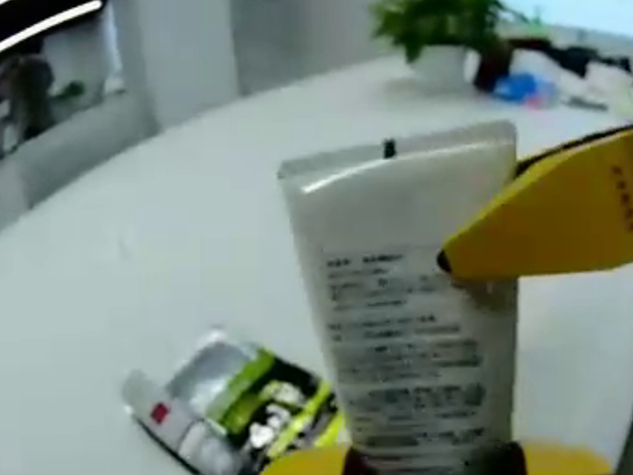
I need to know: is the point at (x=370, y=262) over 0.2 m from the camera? No
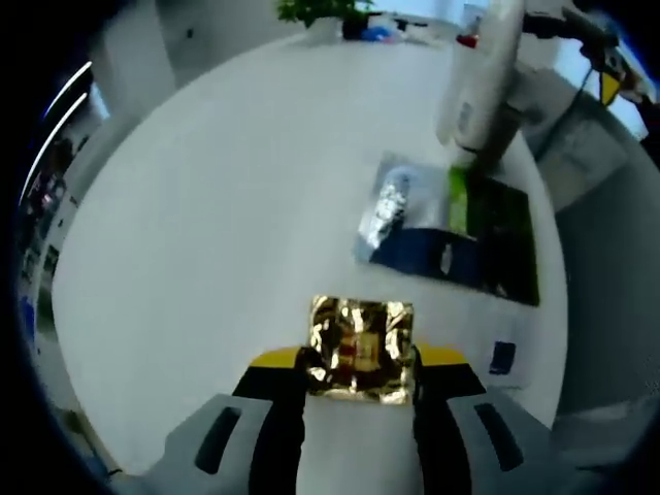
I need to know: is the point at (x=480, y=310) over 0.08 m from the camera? Yes
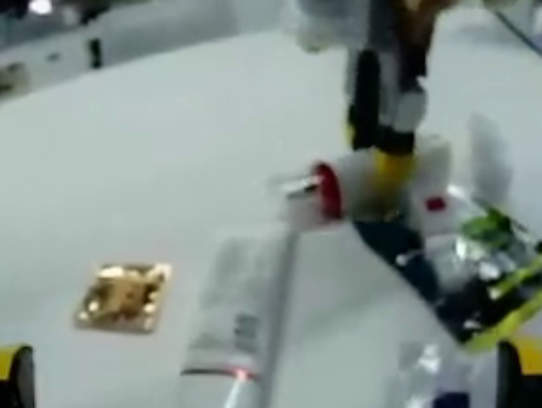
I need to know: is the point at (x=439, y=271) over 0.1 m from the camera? Yes
